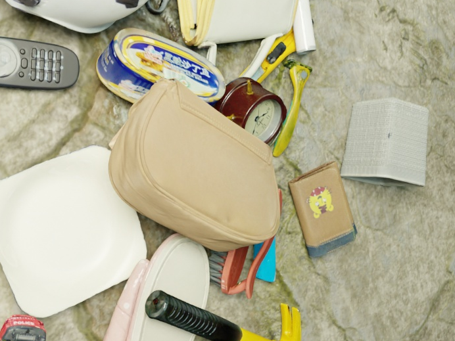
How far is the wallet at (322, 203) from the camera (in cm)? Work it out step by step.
Edge pixels: (311, 169), (334, 249)
Real size across the line of sight ≈ 11.7 cm
Apparent size = √((334 - 311)² + (249 - 169)²) = 83 px
Focal length ≈ 600 px
Depth = focal length · real size / apparent size = 600 · 11.7 / 83 = 84.6 cm
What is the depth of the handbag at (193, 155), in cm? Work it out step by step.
Edge pixels: (124, 123), (277, 231)
Real size across the line of sight ≈ 20.5 cm
Apparent size = √((277 - 124)² + (231 - 123)²) = 187 px
Depth = focal length · real size / apparent size = 600 · 20.5 / 187 = 65.8 cm
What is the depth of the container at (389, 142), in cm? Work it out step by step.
Edge pixels: (345, 142), (427, 142)
Real size across the line of sight ≈ 11.7 cm
Apparent size = 427 - 345 = 82 px
Depth = focal length · real size / apparent size = 600 · 11.7 / 82 = 85.6 cm
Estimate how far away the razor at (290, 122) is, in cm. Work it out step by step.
Edge pixels: (292, 59), (280, 154)
Real size across the line of sight ≈ 13.0 cm
Apparent size = √((292 - 280)² + (154 - 59)²) = 96 px
Depth = focal length · real size / apparent size = 600 · 13.0 / 96 = 81.2 cm
